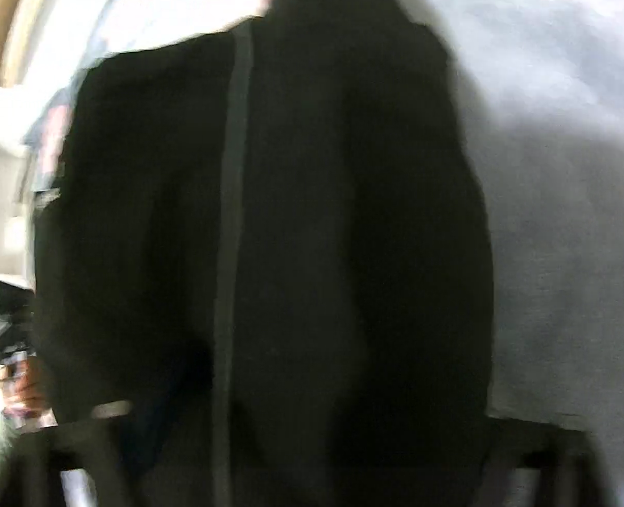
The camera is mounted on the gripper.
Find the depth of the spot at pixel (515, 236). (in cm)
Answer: 9 centimetres
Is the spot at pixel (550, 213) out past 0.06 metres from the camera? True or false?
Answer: true
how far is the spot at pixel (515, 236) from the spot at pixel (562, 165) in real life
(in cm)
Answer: 3 centimetres
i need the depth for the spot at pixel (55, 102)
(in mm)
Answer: 705 millimetres
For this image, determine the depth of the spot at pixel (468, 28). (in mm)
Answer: 97 millimetres
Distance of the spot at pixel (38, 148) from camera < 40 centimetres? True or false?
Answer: false
